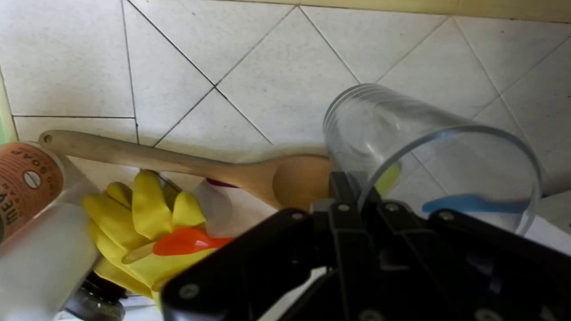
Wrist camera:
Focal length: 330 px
**Question:** From the camera's point of view, which is nearer: the surface at x=269, y=223 or the surface at x=194, y=82?
**Answer:** The closer one is the surface at x=269, y=223.

**Question:** Find the distance between the surface at x=269, y=223 and the surface at x=51, y=234.
**Answer:** About 25.8 cm.

**Question:** Please determine how far apart the surface at x=194, y=82 and the surface at x=432, y=89 are.
**Answer:** Estimated: 24.5 cm.

